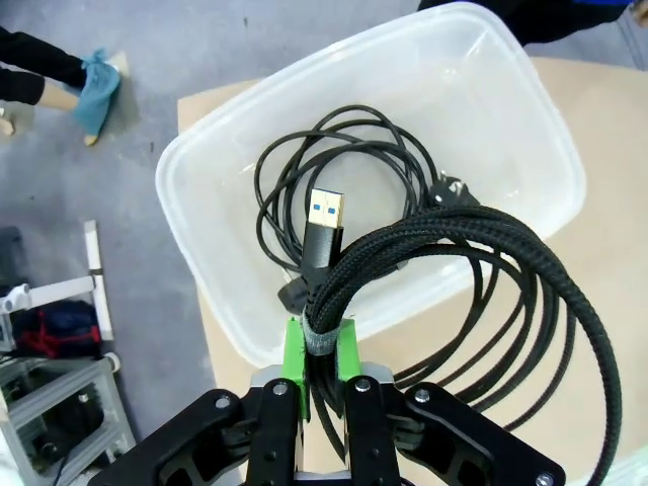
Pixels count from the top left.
Q1. Checking: how far is pixel (448, 405) from my camera right now?
Options: 9.7 centimeters | 4.5 centimeters
A1. 9.7 centimeters

Q2. What is the direct line distance between pixel (199, 131) and pixel (175, 55)?
Options: 84.3 centimeters | 207.0 centimeters | 132.1 centimeters | 53.8 centimeters
A2. 132.1 centimeters

Q3. Is pixel (199, 131) nearer the camera than pixel (170, 328) is?
Options: Yes | No
A3. Yes

Q4. Is pixel (52, 99) farther from the camera than pixel (91, 276)?
Options: Yes | No
A4. No

Q5. Which is closer: pixel (175, 55), pixel (496, 297)?
Options: pixel (175, 55) | pixel (496, 297)
A5. pixel (496, 297)

